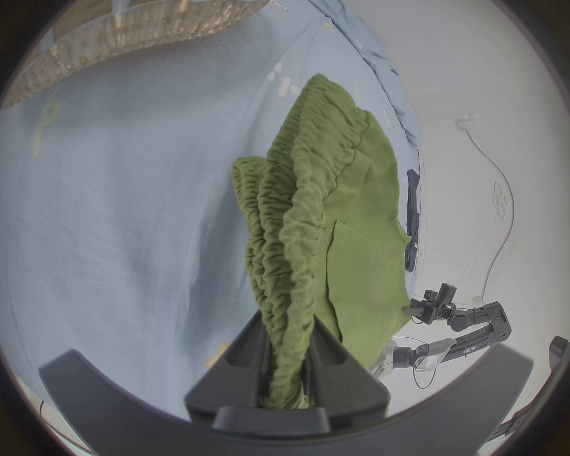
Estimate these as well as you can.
(1) the depth at the spot at pixel (255, 307) in cm? Reply in plain English.
Solution: It's about 11.0 cm away.
(2) The spot at pixel (407, 167) is how far from the spot at pixel (215, 215) in cm? Reply in plain English.
Solution: 73.1 cm or so.
(3) Tell me whether the spot at pixel (215, 215) is closer to the camera than the spot at pixel (407, 167).
Solution: Yes.
(4) please estimate depth for the spot at pixel (259, 96)
(in cm) Reply in plain English.
Solution: Roughly 10.1 cm.
(5) How distant is the spot at pixel (255, 307) from the spot at pixel (197, 101) in cm? Reply in plain English.
Solution: Somewhere around 15.2 cm.
(6) please estimate depth for the spot at pixel (195, 143)
(in cm) Reply in plain English.
Solution: Depth: 7.8 cm.
